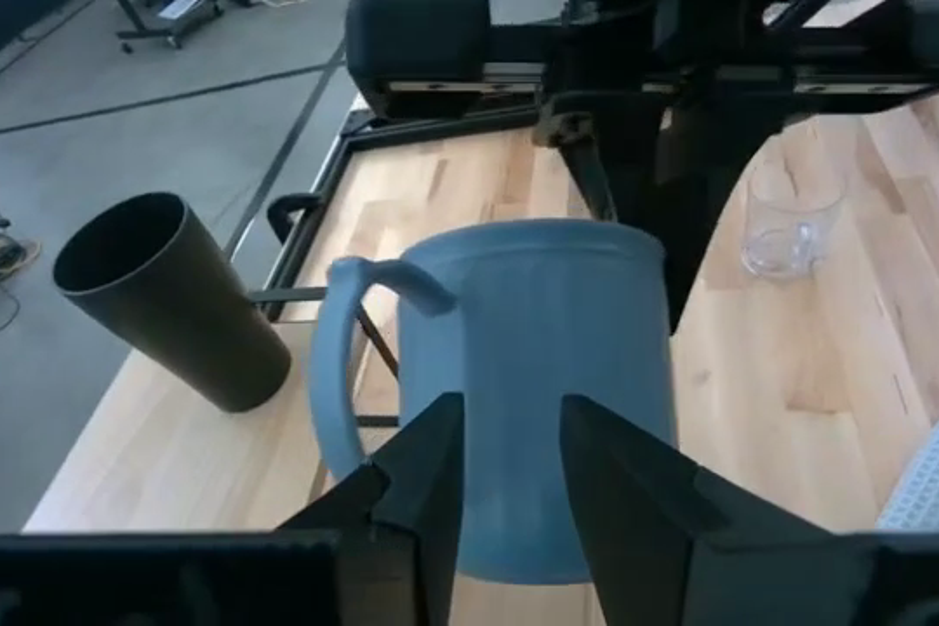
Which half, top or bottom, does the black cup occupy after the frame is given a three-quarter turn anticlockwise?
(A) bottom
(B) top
B
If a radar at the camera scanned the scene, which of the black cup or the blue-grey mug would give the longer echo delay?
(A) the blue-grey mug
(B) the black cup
B
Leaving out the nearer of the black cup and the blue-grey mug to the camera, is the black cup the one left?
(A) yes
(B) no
A
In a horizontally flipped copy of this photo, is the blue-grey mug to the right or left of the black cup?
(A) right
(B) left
B
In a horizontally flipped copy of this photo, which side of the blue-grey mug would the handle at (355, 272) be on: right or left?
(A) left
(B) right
B
